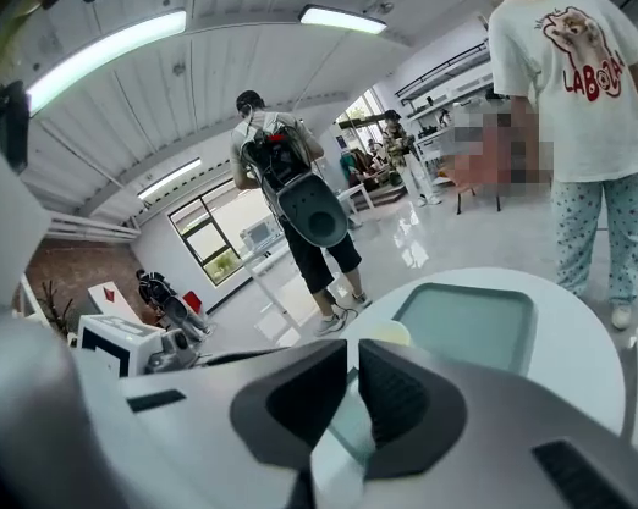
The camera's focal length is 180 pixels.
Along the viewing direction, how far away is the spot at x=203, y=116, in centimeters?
214.5 centimeters.
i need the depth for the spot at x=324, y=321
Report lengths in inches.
59.6 inches.
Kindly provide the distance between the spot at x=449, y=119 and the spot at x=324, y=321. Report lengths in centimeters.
364.6 centimeters.
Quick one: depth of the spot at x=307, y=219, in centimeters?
109.0 centimeters.
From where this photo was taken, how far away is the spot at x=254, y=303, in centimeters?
310.1 centimeters.
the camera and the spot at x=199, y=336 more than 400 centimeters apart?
No.
